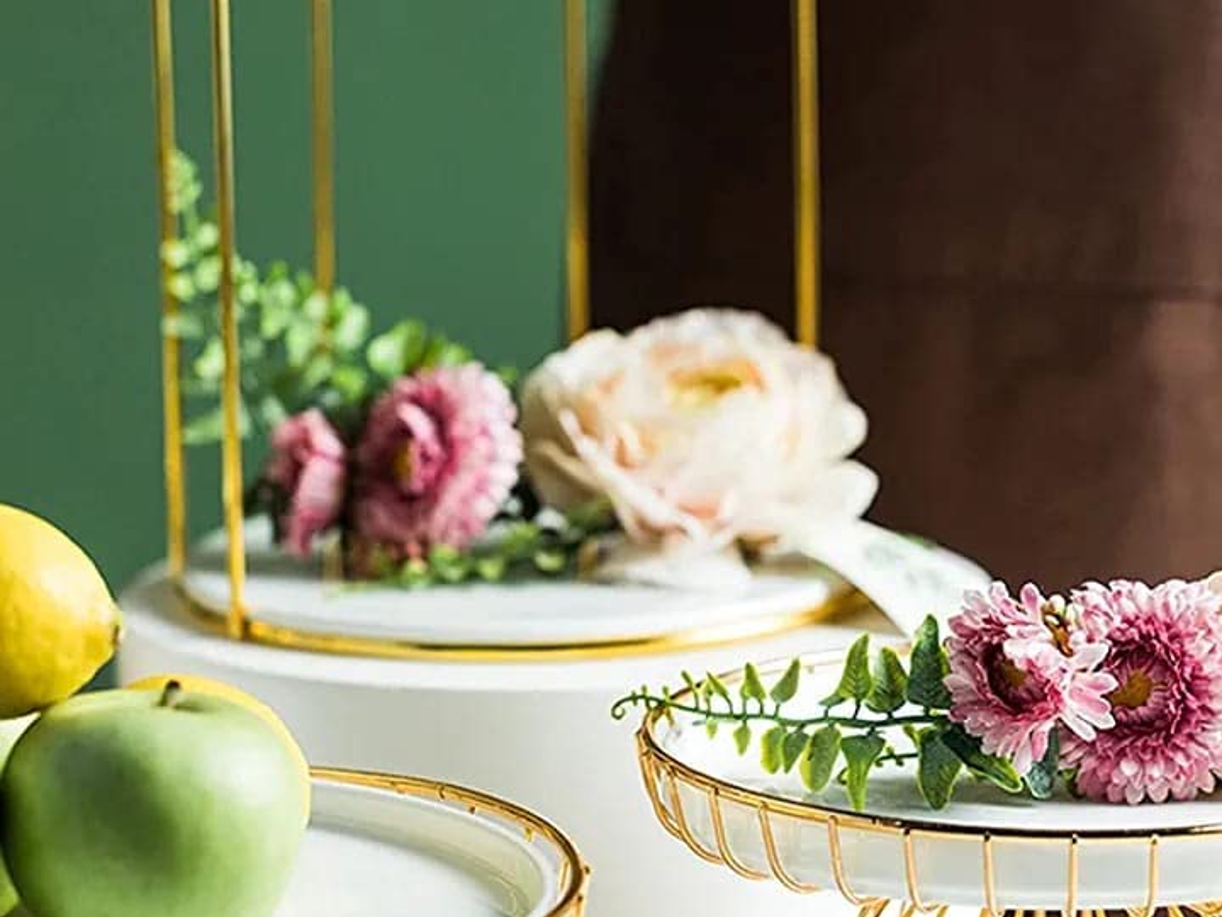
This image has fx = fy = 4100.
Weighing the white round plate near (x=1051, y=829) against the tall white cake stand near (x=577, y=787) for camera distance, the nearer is the white round plate.
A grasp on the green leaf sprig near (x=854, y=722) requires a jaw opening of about 4 cm.
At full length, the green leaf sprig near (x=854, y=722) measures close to 11 cm.
